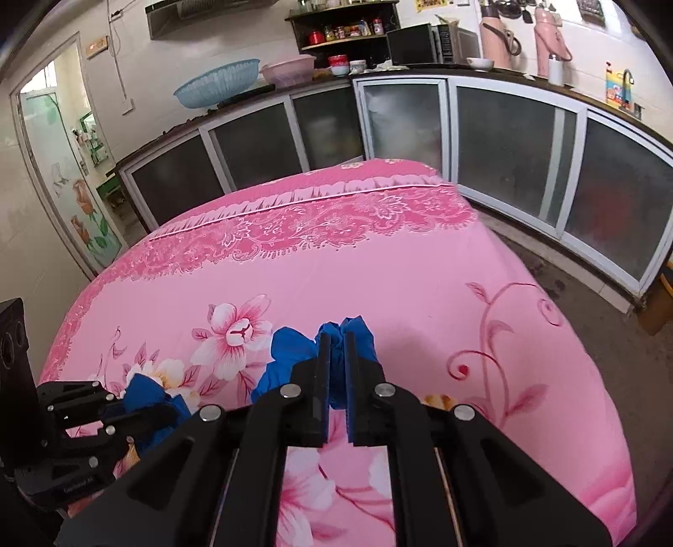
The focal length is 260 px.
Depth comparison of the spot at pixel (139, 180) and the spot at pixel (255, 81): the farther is the spot at pixel (255, 81).
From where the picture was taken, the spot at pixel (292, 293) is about 26.7 centimeters away.
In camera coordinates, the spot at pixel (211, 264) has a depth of 32.9 centimeters.
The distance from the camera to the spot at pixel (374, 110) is 125.1 centimeters.
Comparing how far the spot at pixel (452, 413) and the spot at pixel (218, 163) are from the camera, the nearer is the spot at pixel (452, 413).
